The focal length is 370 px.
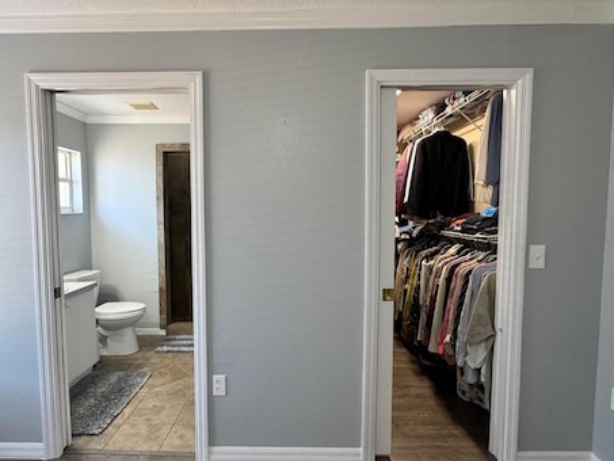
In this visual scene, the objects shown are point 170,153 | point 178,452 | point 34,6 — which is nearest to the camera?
point 34,6

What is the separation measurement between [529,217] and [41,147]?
2.55 m

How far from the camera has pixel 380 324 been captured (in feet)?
6.48

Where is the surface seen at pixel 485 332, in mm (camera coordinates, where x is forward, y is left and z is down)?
(2129, -1005, 581)

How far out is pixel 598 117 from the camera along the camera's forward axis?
1.91m

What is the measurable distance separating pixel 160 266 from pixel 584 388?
360 cm

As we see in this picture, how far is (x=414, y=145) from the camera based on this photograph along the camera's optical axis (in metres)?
3.23

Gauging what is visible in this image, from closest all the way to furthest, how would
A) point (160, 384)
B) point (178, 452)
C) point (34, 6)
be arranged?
1. point (34, 6)
2. point (178, 452)
3. point (160, 384)

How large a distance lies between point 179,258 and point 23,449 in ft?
7.63

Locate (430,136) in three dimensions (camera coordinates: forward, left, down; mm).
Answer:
(3042, -993, -766)

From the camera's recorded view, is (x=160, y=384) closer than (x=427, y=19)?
No

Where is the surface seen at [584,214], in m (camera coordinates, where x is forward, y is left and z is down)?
(1.94, -1.40, -0.08)

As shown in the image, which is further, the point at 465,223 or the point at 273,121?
the point at 465,223

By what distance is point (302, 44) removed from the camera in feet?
6.06

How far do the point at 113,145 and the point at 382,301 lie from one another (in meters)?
3.34

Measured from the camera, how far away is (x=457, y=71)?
6.11 feet

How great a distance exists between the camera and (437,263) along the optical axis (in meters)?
2.81

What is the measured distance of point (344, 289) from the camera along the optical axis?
1935 millimetres

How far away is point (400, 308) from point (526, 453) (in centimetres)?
162

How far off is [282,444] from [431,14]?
7.69 ft

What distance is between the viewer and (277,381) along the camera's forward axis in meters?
1.96

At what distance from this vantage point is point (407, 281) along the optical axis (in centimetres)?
329
